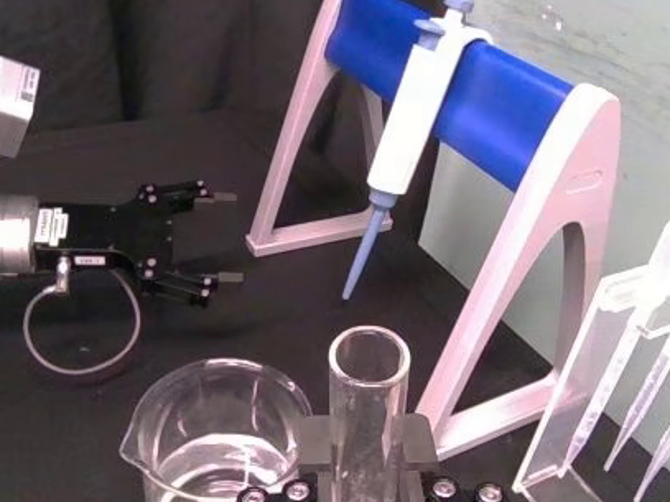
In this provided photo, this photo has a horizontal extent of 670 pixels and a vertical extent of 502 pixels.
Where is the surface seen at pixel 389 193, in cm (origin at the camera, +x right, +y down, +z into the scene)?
(3.9, -4.2, 46.6)

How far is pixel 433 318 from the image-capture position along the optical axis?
2.027ft

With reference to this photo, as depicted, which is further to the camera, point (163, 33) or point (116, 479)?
point (163, 33)

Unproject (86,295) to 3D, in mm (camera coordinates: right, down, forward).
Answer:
(-226, 40, 583)

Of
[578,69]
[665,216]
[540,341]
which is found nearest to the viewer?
[665,216]

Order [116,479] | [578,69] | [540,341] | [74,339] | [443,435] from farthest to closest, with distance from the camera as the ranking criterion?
[540,341] > [578,69] > [74,339] > [443,435] > [116,479]

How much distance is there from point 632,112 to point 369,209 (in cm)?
33.6

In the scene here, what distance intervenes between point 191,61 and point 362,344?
827 millimetres

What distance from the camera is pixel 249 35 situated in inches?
35.28

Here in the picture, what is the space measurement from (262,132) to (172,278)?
1.544ft

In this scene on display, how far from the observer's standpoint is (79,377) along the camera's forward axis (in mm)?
507

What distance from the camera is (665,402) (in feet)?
2.493

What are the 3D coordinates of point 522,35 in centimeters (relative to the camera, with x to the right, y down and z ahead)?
(25.8, -29.7, 89.0)

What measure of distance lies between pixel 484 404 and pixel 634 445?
0.405 feet

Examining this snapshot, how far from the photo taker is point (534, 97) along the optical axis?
0.384 m

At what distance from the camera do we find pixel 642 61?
748 millimetres

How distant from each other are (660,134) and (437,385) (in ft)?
1.578

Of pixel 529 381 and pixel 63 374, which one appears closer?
pixel 63 374

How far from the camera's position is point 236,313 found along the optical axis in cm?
59.1

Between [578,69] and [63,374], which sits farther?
[578,69]

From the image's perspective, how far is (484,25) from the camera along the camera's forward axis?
0.946m

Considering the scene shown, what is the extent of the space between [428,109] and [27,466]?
366mm

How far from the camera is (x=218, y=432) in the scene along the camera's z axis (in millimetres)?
403
